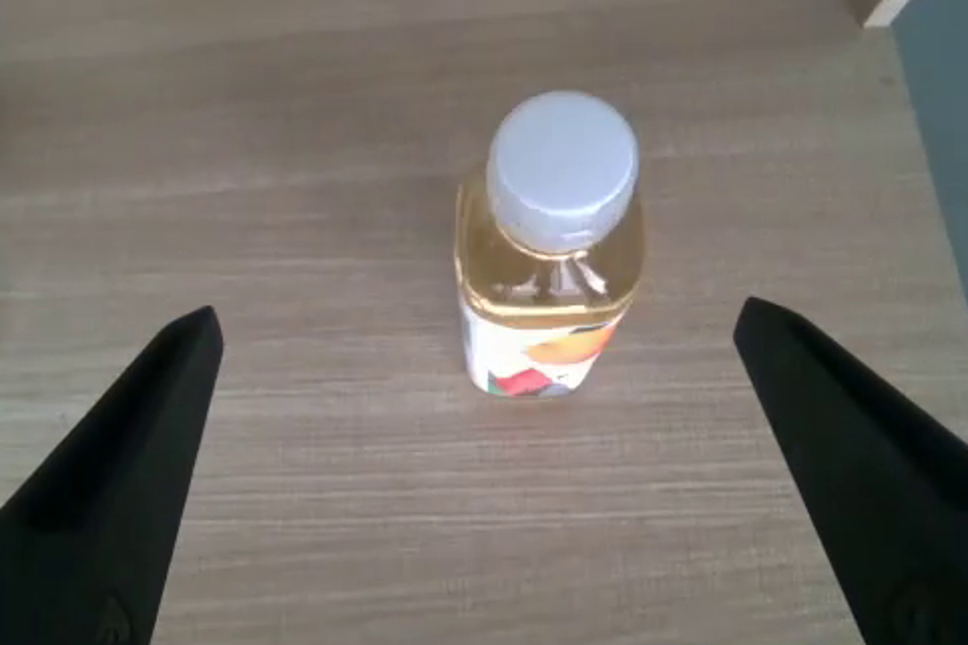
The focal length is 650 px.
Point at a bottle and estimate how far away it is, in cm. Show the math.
Location: (555, 262)
Endpoints: (454, 244), (643, 244)
Size in the image = 643 - 454 = 189 px
Physical size ≈ 6.2 cm
Depth = focal length × physical size / size in the image = 650 × 6.2 / 189 = 21.3 cm
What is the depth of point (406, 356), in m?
0.352
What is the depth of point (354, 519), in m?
0.330
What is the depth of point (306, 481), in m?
0.336
